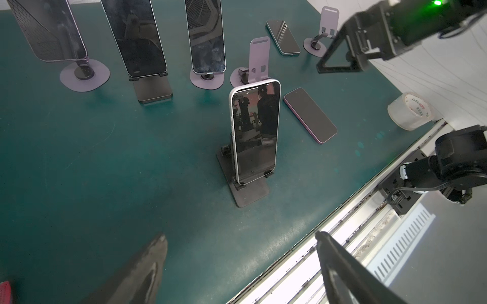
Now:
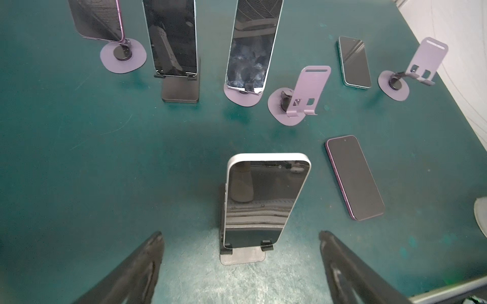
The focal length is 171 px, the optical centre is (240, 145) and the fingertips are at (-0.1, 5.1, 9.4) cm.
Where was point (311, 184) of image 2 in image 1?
[284, 129]
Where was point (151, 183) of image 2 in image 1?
[156, 171]
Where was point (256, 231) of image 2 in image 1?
[259, 159]
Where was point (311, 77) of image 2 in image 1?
[258, 47]
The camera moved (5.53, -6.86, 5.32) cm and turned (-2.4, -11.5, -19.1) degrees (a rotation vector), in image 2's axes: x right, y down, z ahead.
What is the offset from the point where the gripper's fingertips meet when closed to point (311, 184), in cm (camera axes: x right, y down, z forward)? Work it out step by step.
In image 1: (284, 129)
Lens distortion: small, but non-square pixels can throw off triangulation
Depth ≈ 32.0 cm
Right of the camera ≈ 13.3 cm
Down from the camera ≈ 6.8 cm
From the fingertips = (right, down, depth) − fingertips = (13.3, 6.8, 32.0) − (-0.1, 5.1, 9.4) = (13.4, 1.7, 22.6) cm
Between the fingers? no
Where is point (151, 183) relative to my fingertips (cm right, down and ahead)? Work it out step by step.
In image 1: (156, 171)
Lens distortion: small
Without the rotation = (156, 171) rotated by (2.4, 11.5, 19.1) degrees = (193, 141)
Disparity in x = 193 − 151 = 42 px
Pixels from centre = 193 − 240 = -47 px
Depth = (focal length × move right − pixels from centre × move ahead) ÷ disparity = (171 × 5.53 − (-47) × 5.32) ÷ 42 = (945.63 − (-250.04)) ÷ 42 = 1195.67 ÷ 42 = 28.5 cm
Right of the camera ≈ -14.8 cm
Down from the camera ≈ 5.8 cm
From the fingertips = (right, down, depth) − fingertips = (-14.8, 5.8, 28.5) − (-0.1, 5.1, 9.4) = (-14.7, 0.7, 19.1) cm
Between the fingers? no
